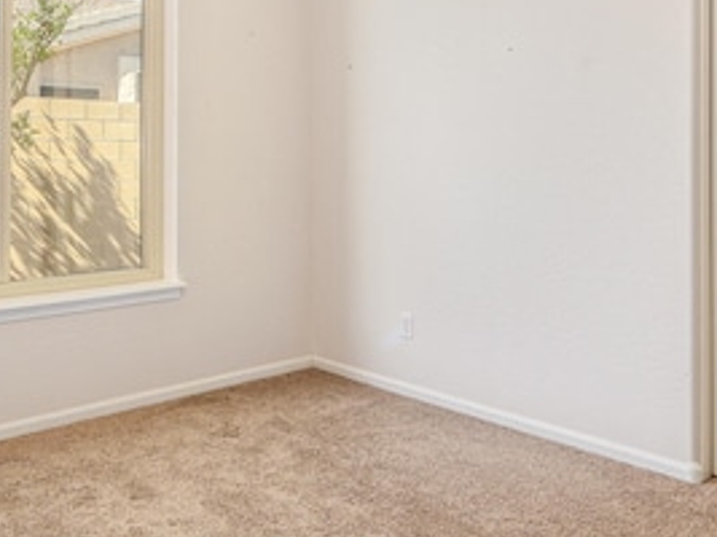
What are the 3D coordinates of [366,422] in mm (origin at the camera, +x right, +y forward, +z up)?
(12, 3548, -610)

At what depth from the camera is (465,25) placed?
3485mm

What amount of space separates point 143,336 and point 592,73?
2.10 m

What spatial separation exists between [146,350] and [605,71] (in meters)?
2.17

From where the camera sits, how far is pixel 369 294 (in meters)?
4.04

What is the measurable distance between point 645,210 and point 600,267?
10.8 inches

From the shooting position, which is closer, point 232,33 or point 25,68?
point 25,68

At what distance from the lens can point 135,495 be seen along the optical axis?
2.73 m

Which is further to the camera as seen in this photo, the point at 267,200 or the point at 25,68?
the point at 267,200

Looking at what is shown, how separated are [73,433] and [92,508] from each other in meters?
0.70

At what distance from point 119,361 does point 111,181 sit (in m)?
0.78

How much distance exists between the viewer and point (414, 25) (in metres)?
3.66

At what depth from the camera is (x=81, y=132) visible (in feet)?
11.2

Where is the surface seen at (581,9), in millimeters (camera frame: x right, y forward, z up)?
(816, 3132, 972)

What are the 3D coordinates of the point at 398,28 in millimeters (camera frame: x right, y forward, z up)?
(176, 3725, 1095)

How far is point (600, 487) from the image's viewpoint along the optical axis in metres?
3.00

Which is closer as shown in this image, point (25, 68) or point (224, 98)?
point (25, 68)

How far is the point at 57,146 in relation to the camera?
3.34m

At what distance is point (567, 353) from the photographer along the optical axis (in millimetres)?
3355

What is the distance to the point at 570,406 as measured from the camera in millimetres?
3372

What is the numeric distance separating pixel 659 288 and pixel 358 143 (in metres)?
1.51
